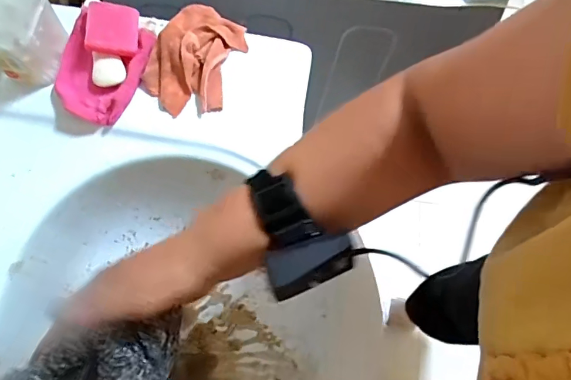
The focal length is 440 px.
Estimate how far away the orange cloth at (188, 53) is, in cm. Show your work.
Edge pixels: (216, 11), (170, 114)
Real size ≈ 13.3 cm
Size in the image = √((216 − 170)² + (114 − 11)²) = 113 px
Distance from the camera = focal length × real size / size in the image = 440 × 13.3 / 113 = 51.8 cm
